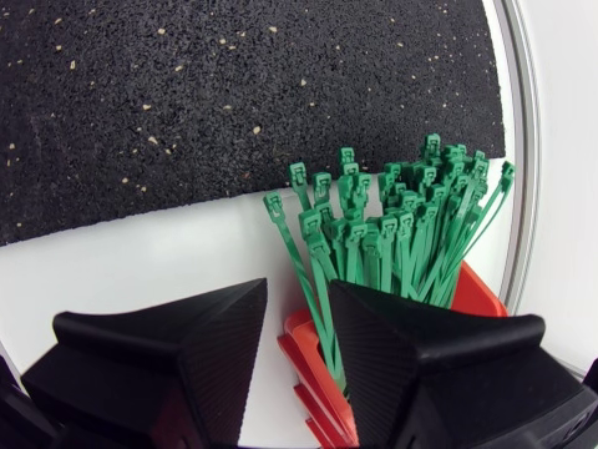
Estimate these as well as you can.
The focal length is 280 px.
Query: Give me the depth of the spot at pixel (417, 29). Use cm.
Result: 20
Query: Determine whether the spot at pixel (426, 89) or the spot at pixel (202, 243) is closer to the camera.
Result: spot at pixel (202, 243)
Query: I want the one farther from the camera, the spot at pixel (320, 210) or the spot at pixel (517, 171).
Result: spot at pixel (517, 171)
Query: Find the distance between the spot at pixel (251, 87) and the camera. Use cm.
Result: 16
